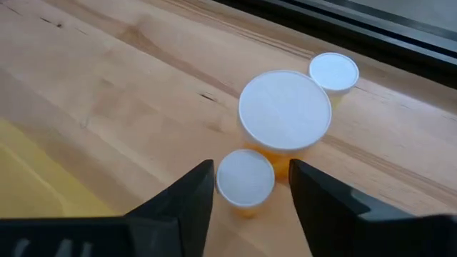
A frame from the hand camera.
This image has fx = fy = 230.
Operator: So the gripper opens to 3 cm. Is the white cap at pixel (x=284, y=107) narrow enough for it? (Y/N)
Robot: N.
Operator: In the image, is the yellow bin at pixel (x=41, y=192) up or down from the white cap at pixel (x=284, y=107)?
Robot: down
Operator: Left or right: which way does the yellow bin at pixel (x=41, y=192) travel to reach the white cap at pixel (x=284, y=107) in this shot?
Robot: right
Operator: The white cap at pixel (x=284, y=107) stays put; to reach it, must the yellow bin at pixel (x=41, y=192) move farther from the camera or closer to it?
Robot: closer
